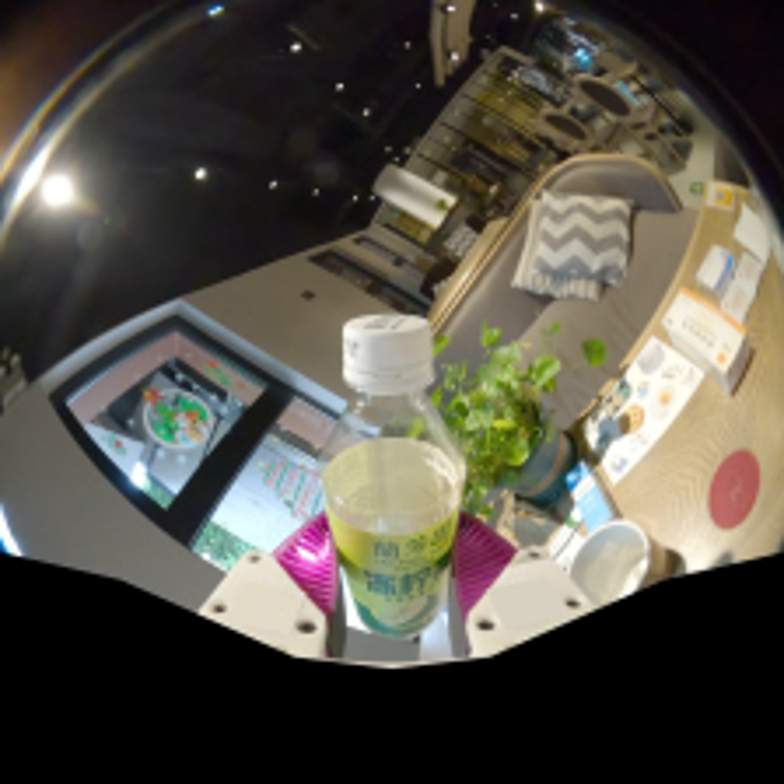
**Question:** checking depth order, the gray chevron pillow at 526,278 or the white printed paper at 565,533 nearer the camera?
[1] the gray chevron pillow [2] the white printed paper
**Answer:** 2

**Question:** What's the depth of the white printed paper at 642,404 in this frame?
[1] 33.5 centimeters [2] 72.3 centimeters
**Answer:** 1

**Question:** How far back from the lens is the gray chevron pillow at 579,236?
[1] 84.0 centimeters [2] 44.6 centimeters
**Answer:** 1

